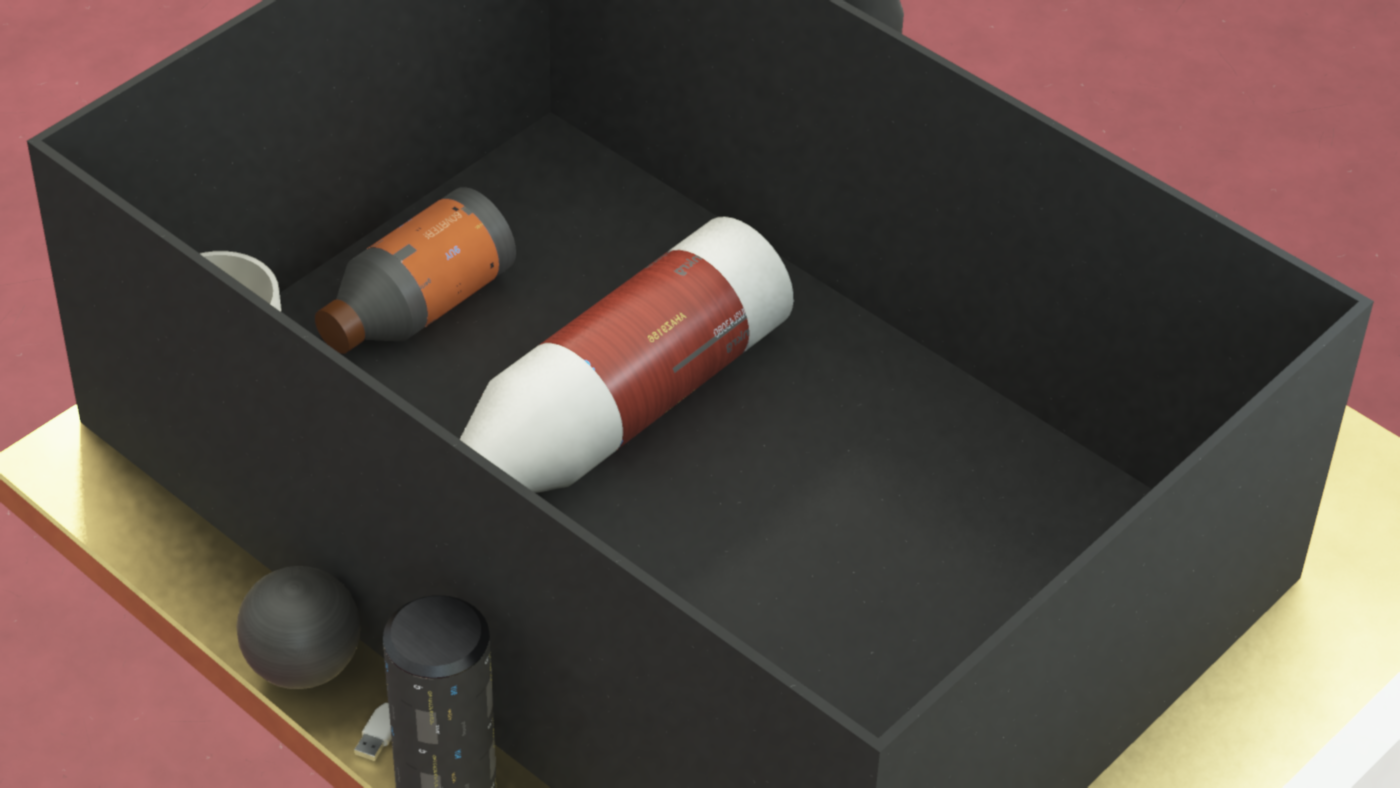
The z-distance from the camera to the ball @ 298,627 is 1.5 metres.
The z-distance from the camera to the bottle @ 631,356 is 1.7 metres.
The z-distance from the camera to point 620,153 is 1.9 metres.
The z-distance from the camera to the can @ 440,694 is 1.4 metres.
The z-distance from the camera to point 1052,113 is 2.9 metres.
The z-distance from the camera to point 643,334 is 1.7 metres.
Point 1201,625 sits 1.6 metres from the camera.
